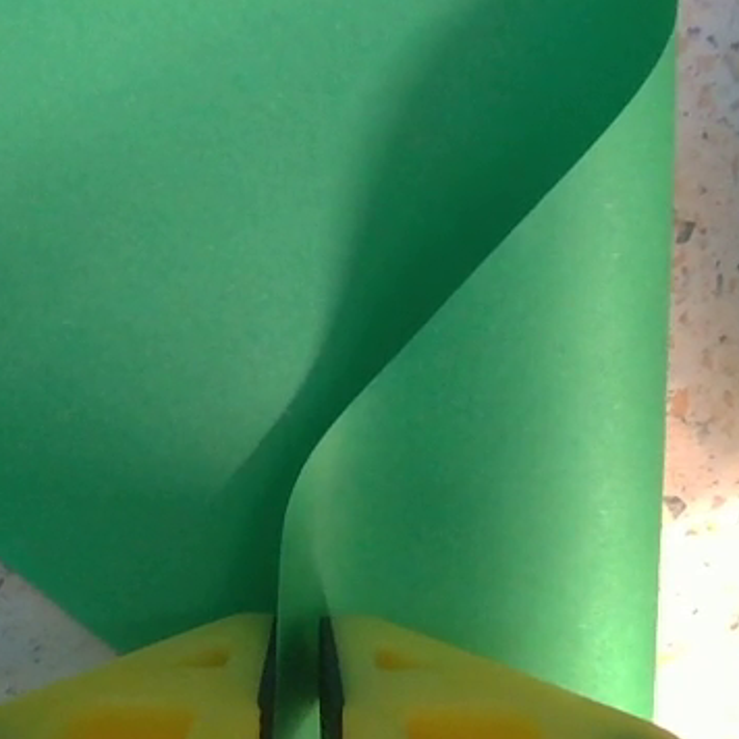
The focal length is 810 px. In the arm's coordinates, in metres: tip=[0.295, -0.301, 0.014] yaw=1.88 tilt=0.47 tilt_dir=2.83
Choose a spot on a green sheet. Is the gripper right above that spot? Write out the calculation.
Green sheet: at (202, 210)
Going straight down, the gripper lands at: (303, 652)
Error right in the picture ≈ -0.010 m
Error up in the picture ≈ 0.050 m
Picture right, in the arm's axes = (cos(yaw), sin(yaw)) = (cos(1.88), sin(1.88)) = (-0.304, 0.953)
Picture up, in the arm's axes = (-sin(yaw), cos(yaw)) = (-0.953, -0.304)
Move = error right × picture right + error up × picture up = -0.010 × (-0.304, 0.953) + 0.050 × (-0.953, -0.304) = (-0.045, -0.025) m
New position = tip + move = (0.295, -0.301) + (-0.045, -0.025) = (0.250, -0.326) m
Distance to move = √((-0.045)² + (-0.025)²) = 0.051 m
Lined up (within 0.02 m)? 0.051 ≥ 0.02, so no
